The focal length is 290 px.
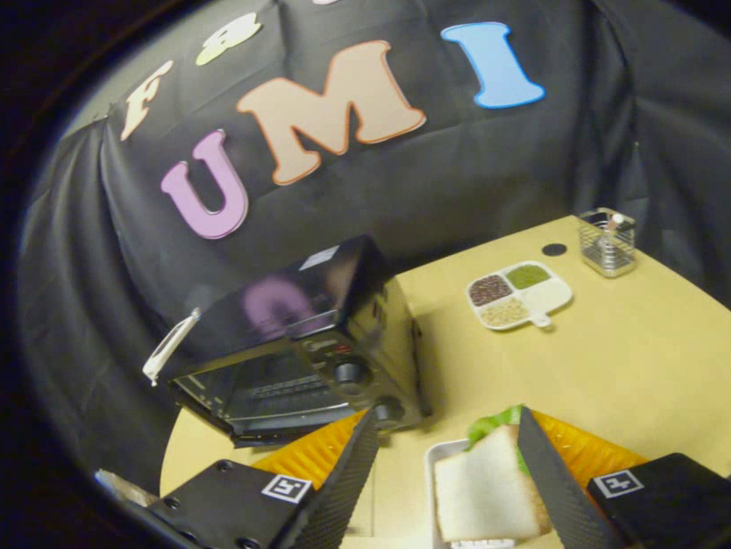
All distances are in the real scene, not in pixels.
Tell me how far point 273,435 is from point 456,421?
0.263 m

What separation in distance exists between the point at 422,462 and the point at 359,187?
62.4 cm

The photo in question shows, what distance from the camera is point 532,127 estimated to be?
1.700ft

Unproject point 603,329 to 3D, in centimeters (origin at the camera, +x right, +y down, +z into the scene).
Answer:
(30.1, 7.8, 27.8)

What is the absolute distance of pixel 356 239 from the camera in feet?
1.401

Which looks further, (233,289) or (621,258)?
(233,289)

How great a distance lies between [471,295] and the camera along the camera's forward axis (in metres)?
0.473

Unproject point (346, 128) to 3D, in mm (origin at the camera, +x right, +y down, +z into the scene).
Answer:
(-67, -374, 589)

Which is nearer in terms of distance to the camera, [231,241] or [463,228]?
[463,228]

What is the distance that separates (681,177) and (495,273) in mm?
592

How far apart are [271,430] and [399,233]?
1.835 feet

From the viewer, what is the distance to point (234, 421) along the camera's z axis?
15.27 inches

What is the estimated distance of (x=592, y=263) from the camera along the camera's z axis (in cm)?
38.2

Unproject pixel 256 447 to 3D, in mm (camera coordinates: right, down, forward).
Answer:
(-207, 306, 377)

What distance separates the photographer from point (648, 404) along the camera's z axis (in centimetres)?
16.1

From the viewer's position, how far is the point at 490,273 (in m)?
0.538

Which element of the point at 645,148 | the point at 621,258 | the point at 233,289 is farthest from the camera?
the point at 233,289

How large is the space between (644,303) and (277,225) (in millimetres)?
796

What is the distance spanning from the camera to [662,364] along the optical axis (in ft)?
0.600

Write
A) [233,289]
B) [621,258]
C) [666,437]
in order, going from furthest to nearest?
[233,289]
[621,258]
[666,437]

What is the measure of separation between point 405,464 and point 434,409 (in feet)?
0.294

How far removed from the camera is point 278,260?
79.1 cm
